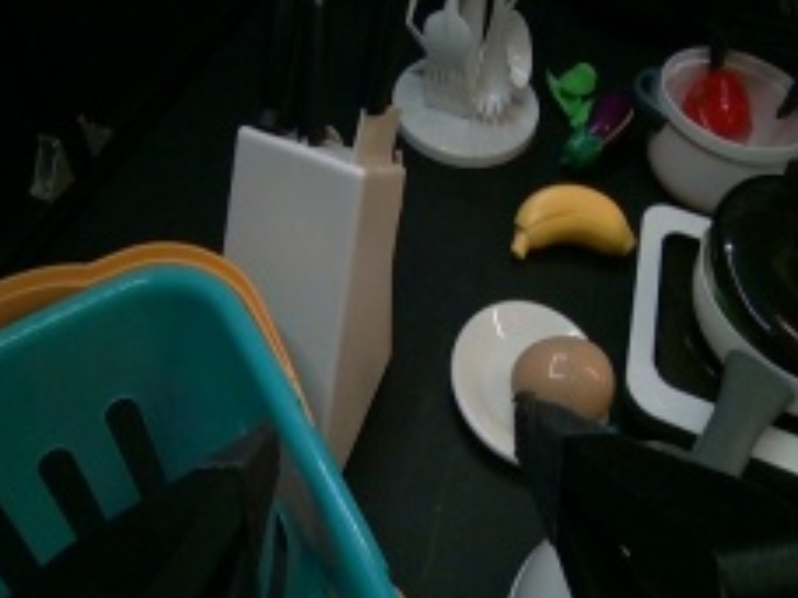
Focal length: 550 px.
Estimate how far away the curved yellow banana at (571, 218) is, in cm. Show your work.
Actual size ≈ 8.3 cm
Edge pixels: (515, 221), (623, 217)
Size in the image = sqrt((623 - 515)^2 + (221 - 217)^2) = 108 px
Depth = focal length * actual size / size in the image = 550 * 8.3 / 108 = 42.3 cm
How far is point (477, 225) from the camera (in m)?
0.465
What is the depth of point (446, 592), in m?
0.310
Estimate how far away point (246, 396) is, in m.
0.221
